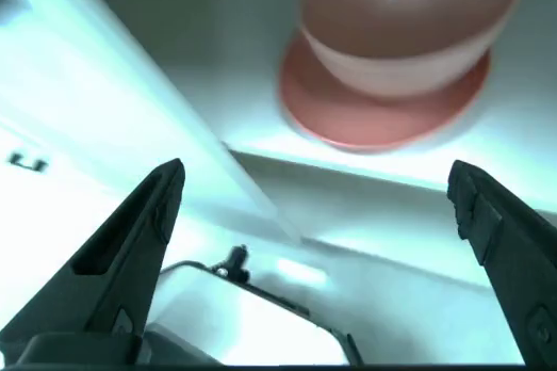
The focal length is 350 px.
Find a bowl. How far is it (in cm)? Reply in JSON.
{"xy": [398, 38], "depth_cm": 26.5}
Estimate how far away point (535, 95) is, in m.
0.233
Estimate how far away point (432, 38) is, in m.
0.250
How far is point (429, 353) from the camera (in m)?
0.538
